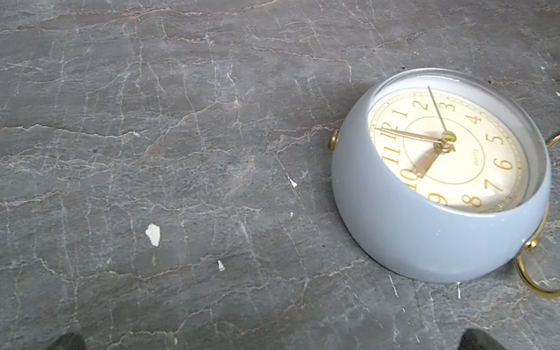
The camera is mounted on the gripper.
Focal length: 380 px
(1) Quick one: depth of the spot at pixel x=136, y=291? Tell me briefly.
Solution: The spot at pixel x=136, y=291 is at a depth of 16.1 cm.
(2) From where this photo was taken, how far away is the spot at pixel x=402, y=68? Tell me briefly.
Solution: The range from the camera to the spot at pixel x=402, y=68 is 25.1 cm.
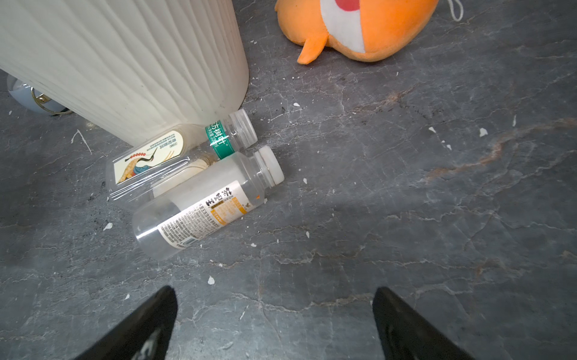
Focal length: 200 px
(3) Quick one: depth of the spot at pixel x=450, y=271? Tell me briefly.
Solution: The spot at pixel x=450, y=271 is at a depth of 17.9 cm.
(4) From where this photo was taken, how far away is the spot at pixel x=53, y=274? Tell me briefly.
Solution: The range from the camera to the spot at pixel x=53, y=274 is 25.0 cm.
